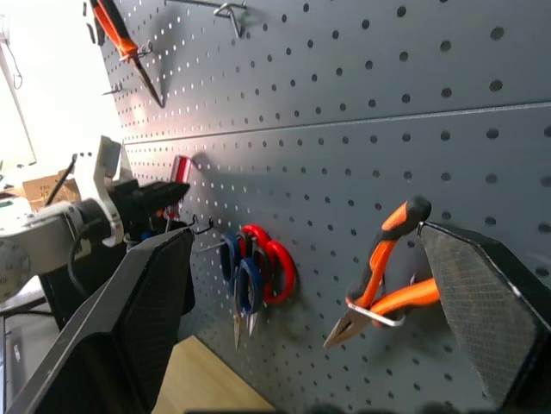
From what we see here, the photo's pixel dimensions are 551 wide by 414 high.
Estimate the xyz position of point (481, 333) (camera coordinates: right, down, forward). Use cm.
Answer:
(4.8, 2.9, 7.7)

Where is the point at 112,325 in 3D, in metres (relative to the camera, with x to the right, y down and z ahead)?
(-0.029, 0.021, 0.060)

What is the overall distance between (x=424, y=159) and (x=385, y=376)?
0.613 feet

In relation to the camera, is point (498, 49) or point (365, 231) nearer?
point (498, 49)

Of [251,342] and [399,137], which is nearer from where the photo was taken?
[399,137]

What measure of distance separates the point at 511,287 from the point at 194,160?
41.4cm

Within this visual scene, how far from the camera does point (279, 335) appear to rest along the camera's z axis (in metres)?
0.397

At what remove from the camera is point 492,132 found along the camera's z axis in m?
0.175

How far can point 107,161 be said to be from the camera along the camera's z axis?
0.357m

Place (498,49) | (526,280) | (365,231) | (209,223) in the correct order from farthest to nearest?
(209,223)
(365,231)
(498,49)
(526,280)

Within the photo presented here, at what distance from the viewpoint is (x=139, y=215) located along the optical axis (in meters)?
0.382

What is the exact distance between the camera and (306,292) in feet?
1.084

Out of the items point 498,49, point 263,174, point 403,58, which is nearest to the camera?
point 498,49

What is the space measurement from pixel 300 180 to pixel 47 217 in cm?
24.8

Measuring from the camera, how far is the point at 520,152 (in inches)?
6.55

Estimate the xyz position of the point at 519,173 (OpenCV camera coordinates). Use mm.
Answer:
(124, -17, 169)

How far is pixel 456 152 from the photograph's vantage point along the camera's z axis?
7.44 inches

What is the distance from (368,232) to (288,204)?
0.288ft

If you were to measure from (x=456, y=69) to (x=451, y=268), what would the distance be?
135mm

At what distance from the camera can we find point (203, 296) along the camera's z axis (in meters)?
0.561

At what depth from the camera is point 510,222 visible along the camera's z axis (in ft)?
0.584

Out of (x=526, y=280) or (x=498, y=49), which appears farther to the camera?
(x=498, y=49)

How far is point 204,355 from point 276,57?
0.495m
